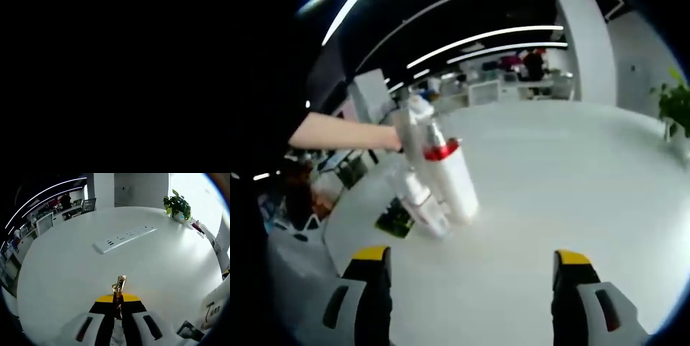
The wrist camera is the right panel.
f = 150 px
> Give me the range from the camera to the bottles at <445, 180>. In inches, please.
about 7 inches
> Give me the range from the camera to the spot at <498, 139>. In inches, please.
about 18 inches
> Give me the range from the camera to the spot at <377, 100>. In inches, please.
about 127 inches
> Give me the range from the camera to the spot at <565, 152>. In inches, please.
about 12 inches
